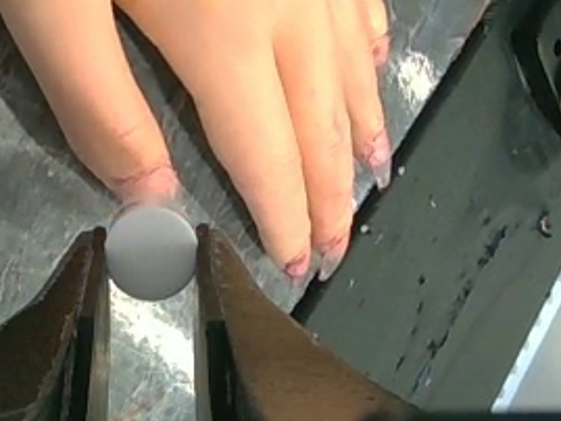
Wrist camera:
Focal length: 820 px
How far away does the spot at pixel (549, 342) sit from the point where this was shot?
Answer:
14.0 in
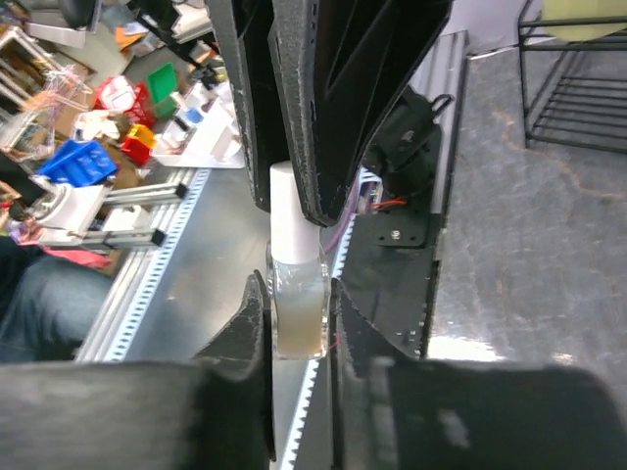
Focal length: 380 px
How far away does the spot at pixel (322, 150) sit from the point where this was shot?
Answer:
4.1 in
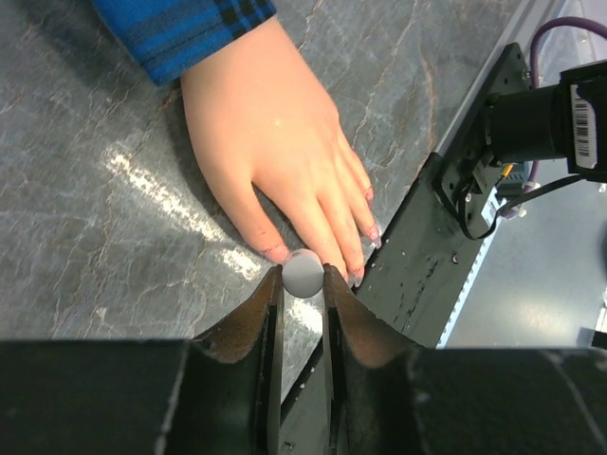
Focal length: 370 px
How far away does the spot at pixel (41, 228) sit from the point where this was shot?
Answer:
6.0 in
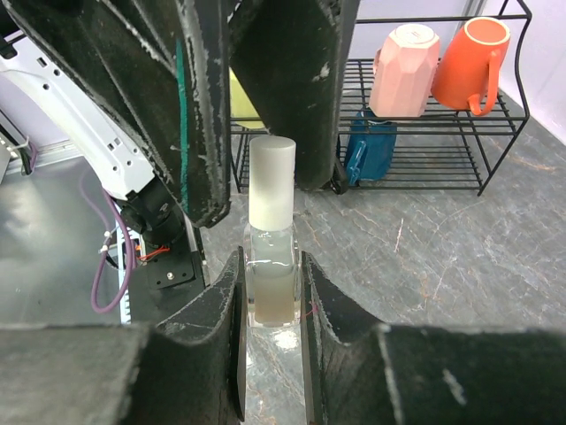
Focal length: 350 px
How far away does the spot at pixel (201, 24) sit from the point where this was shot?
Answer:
2.8 in
